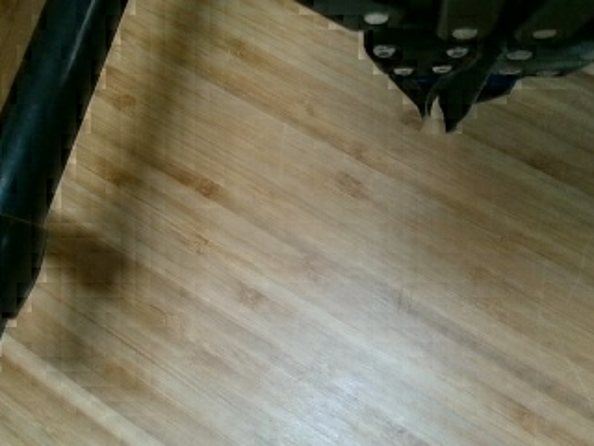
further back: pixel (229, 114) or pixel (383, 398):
pixel (229, 114)
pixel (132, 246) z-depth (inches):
9
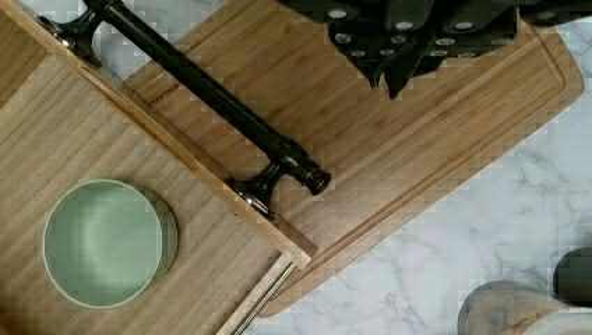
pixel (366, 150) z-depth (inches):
17
